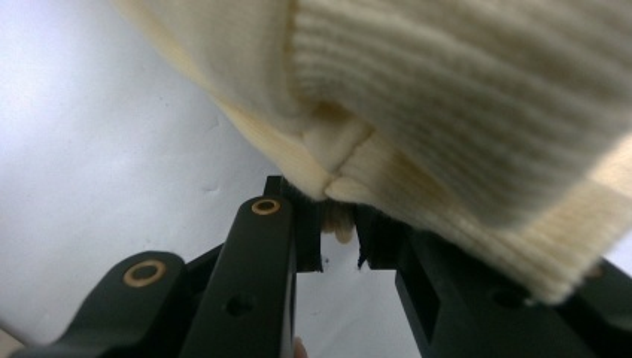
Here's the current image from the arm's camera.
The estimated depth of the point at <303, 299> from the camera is 11.3 cm.
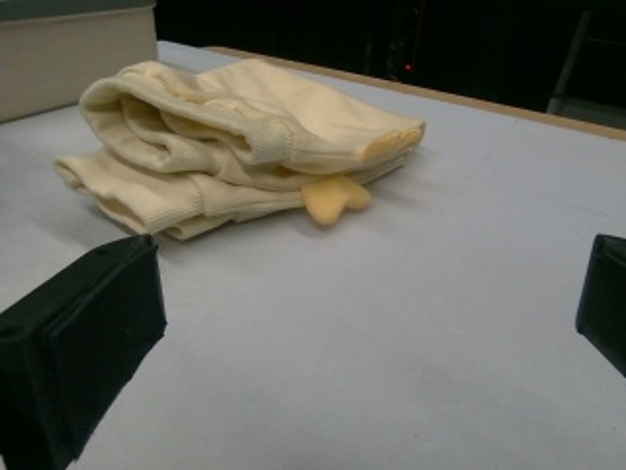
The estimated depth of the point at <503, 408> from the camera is 15.0 cm.
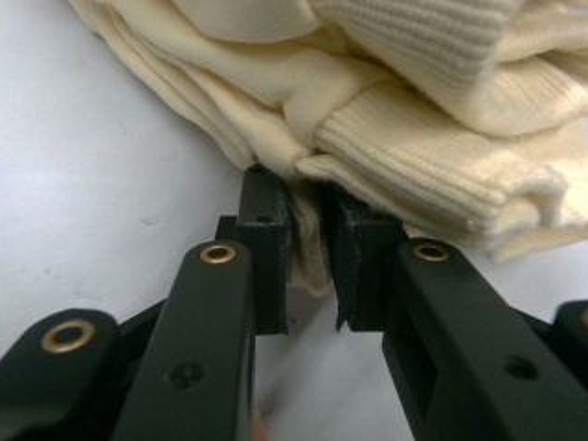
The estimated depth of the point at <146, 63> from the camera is 10.9 cm.
